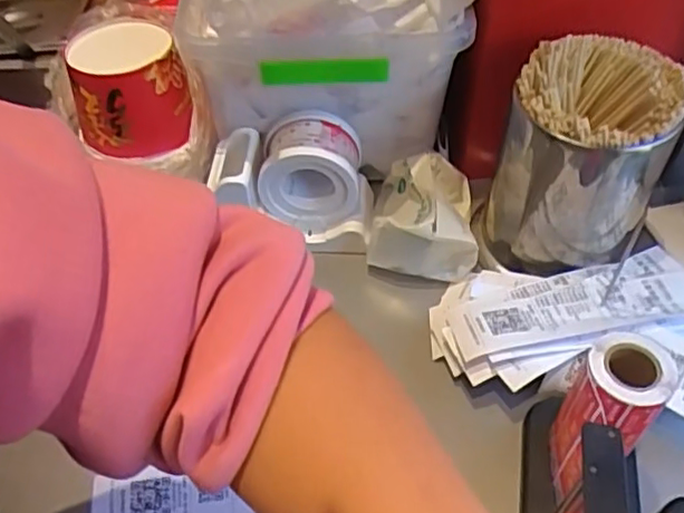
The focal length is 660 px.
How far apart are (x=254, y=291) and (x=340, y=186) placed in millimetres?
355

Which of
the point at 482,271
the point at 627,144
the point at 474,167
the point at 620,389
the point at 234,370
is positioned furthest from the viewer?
the point at 474,167

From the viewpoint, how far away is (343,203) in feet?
2.005

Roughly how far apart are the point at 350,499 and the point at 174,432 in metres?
0.069

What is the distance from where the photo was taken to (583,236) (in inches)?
22.33

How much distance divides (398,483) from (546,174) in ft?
1.172

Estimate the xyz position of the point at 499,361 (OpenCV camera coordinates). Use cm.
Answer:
(11.8, 7.9, 49.8)

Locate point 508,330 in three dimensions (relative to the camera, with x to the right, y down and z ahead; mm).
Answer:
(130, 58, 517)

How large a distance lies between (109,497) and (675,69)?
0.526m

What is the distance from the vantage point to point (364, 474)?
236 mm

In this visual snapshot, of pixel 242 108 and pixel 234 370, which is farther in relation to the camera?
pixel 242 108

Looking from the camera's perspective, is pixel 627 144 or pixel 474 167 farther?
pixel 474 167

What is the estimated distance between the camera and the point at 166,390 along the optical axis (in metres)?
0.244

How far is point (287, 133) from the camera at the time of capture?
59.6 cm

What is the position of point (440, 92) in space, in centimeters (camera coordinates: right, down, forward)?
(8.9, -15.0, 60.0)

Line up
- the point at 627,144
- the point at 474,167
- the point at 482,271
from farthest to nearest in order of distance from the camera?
the point at 474,167, the point at 482,271, the point at 627,144

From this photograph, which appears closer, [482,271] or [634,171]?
[634,171]

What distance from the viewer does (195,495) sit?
0.476m

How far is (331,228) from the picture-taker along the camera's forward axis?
0.618 metres

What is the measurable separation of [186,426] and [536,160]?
38.0 cm

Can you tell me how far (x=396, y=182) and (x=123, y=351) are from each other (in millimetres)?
447

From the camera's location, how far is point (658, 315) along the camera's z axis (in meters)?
0.516

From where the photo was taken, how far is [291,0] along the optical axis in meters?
0.488
